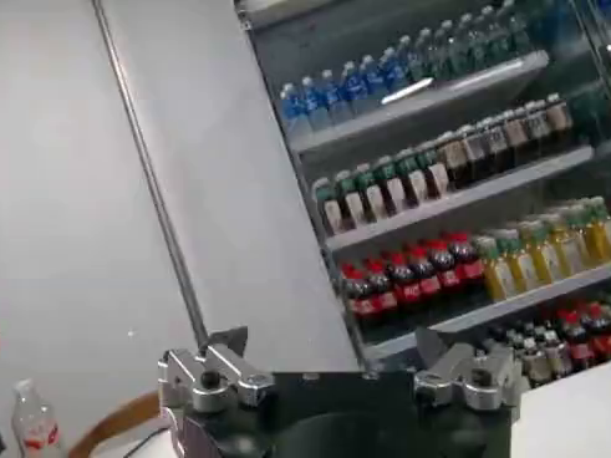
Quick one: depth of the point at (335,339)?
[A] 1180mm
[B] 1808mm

[B] 1808mm

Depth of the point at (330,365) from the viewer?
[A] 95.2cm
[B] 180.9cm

[B] 180.9cm

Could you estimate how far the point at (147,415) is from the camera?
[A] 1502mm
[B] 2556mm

[A] 1502mm

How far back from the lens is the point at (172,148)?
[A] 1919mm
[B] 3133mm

[A] 1919mm

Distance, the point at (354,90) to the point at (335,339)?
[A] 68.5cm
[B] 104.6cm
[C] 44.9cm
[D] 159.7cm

[B] 104.6cm

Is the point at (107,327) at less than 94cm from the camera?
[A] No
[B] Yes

[A] No

